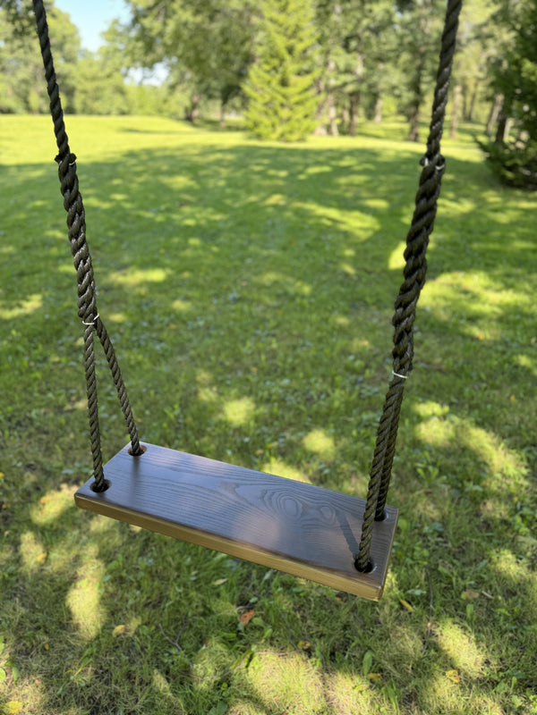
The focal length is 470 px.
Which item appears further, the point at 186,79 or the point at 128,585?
the point at 186,79

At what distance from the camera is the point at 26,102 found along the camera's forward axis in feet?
160

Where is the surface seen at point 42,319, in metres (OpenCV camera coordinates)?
(-2.59, -0.44, 5.32)

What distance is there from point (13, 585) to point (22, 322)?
3.43m

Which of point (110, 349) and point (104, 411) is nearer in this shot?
point (110, 349)

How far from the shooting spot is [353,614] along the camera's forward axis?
8.20 feet

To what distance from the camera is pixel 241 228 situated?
8734mm

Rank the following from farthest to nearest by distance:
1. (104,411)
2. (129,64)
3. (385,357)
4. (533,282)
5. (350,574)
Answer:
(129,64), (533,282), (385,357), (104,411), (350,574)

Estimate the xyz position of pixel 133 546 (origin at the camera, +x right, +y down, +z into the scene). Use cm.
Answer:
(-83, 116, 286)

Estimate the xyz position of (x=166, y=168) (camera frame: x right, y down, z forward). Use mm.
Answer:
(-2955, -5459, 13414)

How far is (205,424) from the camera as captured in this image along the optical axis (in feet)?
12.6

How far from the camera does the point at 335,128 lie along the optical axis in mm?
25719

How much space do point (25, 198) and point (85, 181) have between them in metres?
1.99

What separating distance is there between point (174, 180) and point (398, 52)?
2190cm

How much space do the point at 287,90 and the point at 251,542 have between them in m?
21.6

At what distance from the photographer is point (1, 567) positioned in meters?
2.73

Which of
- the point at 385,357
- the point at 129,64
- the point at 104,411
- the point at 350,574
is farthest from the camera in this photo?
the point at 129,64

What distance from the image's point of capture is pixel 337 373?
4496 mm

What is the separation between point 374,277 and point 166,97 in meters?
46.2

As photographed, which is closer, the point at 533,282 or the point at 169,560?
the point at 169,560

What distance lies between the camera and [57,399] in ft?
13.5

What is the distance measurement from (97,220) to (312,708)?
28.8ft

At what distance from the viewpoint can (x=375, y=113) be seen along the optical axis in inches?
1721
